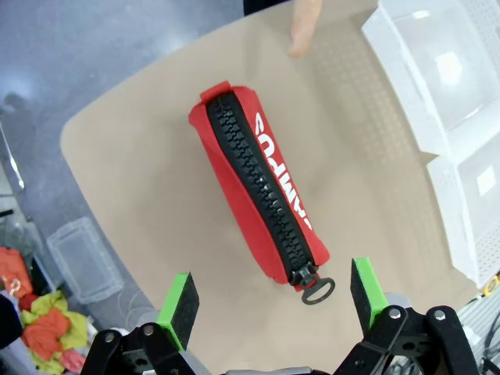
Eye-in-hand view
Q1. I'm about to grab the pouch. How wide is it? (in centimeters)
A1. approximately 7.3 cm

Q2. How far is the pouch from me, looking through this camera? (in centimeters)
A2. approximately 22.6 cm

